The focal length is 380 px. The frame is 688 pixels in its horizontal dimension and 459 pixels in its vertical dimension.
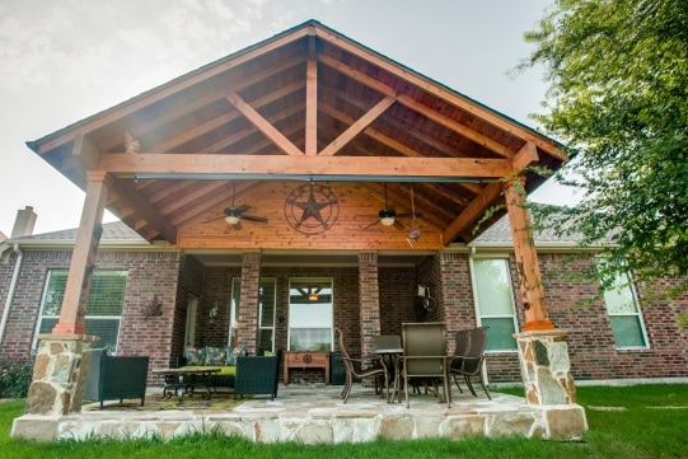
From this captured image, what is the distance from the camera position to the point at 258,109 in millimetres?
5658

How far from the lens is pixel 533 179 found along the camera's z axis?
469 cm

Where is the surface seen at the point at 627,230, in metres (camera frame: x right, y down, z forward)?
(2.14, 0.01, 2.98)

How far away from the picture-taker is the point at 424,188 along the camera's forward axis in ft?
23.1

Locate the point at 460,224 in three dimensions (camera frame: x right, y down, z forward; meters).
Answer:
(2.01, -0.09, 6.68)

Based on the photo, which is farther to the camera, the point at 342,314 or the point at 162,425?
the point at 342,314

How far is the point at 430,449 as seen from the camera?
332 cm

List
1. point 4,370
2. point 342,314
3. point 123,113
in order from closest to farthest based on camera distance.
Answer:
point 123,113 < point 4,370 < point 342,314

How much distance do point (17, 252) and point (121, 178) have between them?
451 cm

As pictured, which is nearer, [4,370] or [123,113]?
[123,113]

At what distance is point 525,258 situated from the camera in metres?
4.41

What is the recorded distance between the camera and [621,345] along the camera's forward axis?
794cm

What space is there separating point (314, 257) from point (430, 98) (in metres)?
4.90

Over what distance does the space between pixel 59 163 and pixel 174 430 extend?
325 centimetres

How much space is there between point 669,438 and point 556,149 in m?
2.96

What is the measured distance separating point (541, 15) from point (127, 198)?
20.4 ft

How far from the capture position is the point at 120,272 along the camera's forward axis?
24.5 ft

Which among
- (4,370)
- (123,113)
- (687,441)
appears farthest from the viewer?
(4,370)

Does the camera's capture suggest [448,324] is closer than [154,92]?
No

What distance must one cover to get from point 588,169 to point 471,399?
10.1 ft

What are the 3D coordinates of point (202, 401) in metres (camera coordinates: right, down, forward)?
(-1.89, 2.29, 5.00)

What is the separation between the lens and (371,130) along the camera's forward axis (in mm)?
6081

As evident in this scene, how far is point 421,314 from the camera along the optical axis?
8.59m
